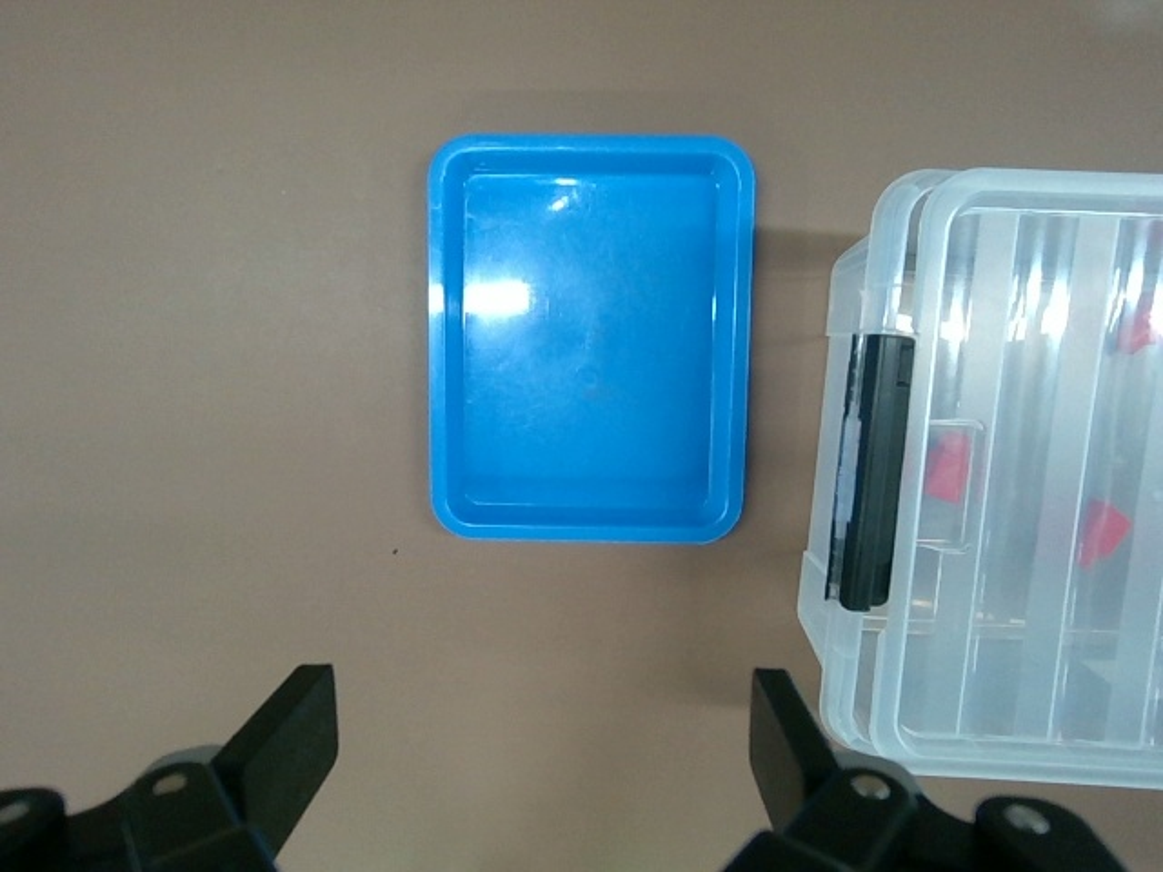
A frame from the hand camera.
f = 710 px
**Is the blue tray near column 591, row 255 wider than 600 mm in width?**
no

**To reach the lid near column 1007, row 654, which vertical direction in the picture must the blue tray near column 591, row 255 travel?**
down

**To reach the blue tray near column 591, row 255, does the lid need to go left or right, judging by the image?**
left

